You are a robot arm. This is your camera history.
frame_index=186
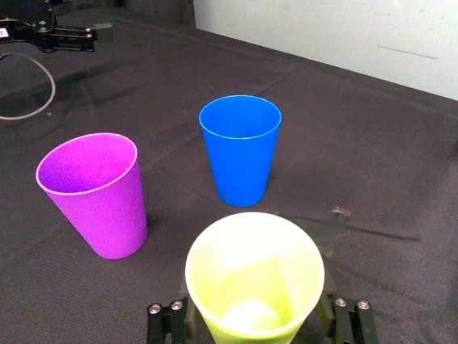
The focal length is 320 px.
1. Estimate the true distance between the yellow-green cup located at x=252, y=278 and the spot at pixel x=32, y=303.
Estimated: 160 mm.
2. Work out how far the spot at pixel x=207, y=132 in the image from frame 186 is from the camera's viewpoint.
Somewhere near 235 mm.
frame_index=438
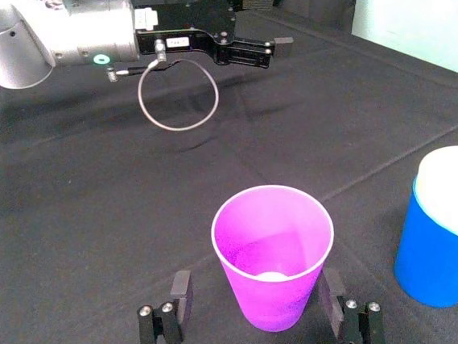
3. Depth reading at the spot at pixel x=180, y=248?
Somewhere near 261 mm.
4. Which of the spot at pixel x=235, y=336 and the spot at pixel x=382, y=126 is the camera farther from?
The spot at pixel x=382, y=126 is farther.
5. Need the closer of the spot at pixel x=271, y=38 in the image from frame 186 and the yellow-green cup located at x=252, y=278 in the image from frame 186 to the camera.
The yellow-green cup located at x=252, y=278 in the image from frame 186 is in front.
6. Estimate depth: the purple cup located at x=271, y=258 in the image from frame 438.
It's 228 mm away.
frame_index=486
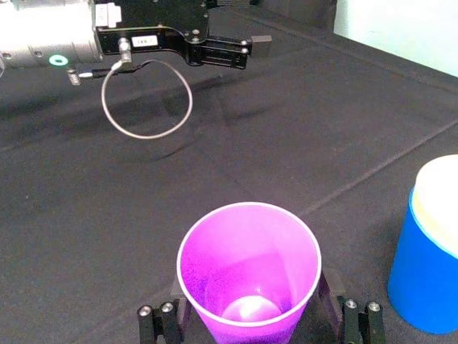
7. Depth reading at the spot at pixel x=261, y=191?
The depth is 285 mm.
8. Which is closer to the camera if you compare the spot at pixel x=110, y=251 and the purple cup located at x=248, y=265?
Should be the purple cup located at x=248, y=265.
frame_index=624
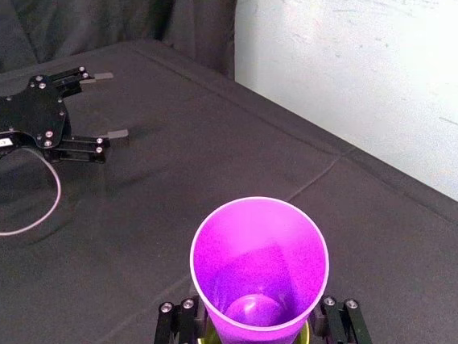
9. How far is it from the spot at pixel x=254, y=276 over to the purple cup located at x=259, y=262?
Best guess: 11 mm.
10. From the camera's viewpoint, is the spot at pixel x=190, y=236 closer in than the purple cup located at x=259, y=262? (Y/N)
N
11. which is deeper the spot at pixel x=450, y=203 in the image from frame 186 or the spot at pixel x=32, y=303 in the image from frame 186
Probably the spot at pixel x=450, y=203 in the image from frame 186.
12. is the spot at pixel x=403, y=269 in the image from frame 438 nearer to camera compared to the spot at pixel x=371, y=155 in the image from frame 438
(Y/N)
Y
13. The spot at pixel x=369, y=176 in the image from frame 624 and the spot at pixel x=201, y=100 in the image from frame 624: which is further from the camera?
The spot at pixel x=201, y=100 in the image from frame 624.
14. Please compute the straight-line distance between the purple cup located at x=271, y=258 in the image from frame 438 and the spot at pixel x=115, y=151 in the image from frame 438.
Around 232 mm.
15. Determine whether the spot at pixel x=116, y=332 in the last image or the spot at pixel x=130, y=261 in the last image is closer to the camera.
The nearer one is the spot at pixel x=116, y=332 in the last image.
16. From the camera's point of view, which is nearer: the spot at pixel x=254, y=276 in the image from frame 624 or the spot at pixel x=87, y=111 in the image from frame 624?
The spot at pixel x=254, y=276 in the image from frame 624 is closer.
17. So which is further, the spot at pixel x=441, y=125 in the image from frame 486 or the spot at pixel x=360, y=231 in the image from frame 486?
The spot at pixel x=441, y=125 in the image from frame 486 is further.
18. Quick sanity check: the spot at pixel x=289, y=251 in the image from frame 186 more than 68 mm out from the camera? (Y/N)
Y
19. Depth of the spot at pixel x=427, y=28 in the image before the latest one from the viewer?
683 mm, roughly.
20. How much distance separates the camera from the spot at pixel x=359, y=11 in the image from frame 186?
It's roughly 683 mm from the lens.
